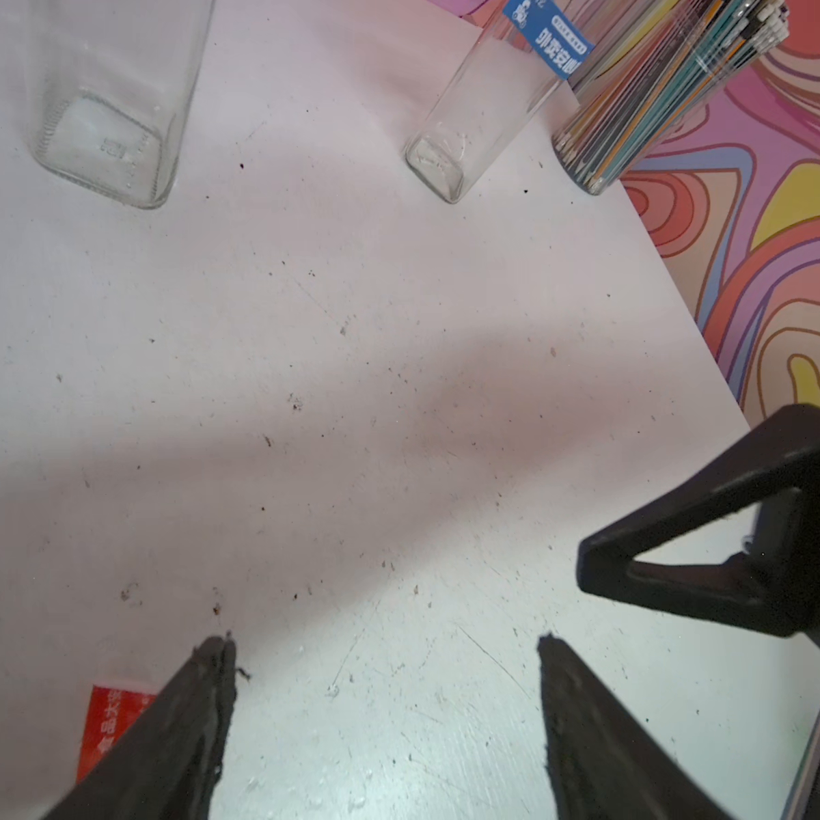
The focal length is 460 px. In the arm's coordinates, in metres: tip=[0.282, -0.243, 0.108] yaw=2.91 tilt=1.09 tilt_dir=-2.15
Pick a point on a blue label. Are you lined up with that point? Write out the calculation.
Blue label: at (549, 35)
Where the gripper would land if lowered straight down: (237, 669)
Offset right in the image ≈ 0.092 m
Offset up in the image ≈ 0.291 m
Image right, in the arm's axes = (cos(yaw), sin(yaw)) = (cos(2.91), sin(2.91)) = (-0.973, 0.230)
Image up, in the arm's axes = (-sin(yaw), cos(yaw)) = (-0.230, -0.973)
Move = offset right × image right + offset up × image up = 0.092 × (-0.973, 0.230) + 0.291 × (-0.230, -0.973) = (-0.156, -0.262) m
Target = tip + move = (0.282, -0.243) + (-0.156, -0.262) = (0.126, -0.505) m
Distance to move = √((-0.156)² + (-0.262)²) = 0.305 m
Lined up (within 0.02 m)? 0.305 ≥ 0.02, so no
